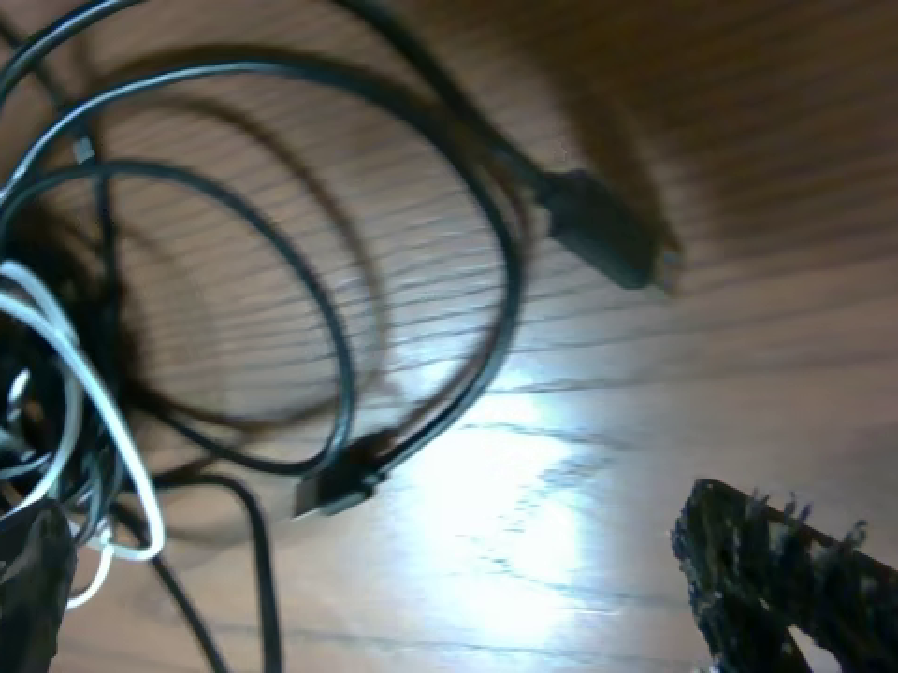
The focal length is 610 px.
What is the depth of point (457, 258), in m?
0.154
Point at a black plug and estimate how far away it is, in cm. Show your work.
Pixel: (599, 230)
Opposite edges: (547, 184), (671, 287)
Size in the image = sqrt((671 - 547)^2 + (287 - 184)^2) = 161 px
Physical size ≈ 3.8 cm
Depth = focal length * physical size / size in the image = 610 * 3.8 / 161 = 14.4 cm
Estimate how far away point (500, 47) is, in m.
0.136
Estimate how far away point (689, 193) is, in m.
0.134
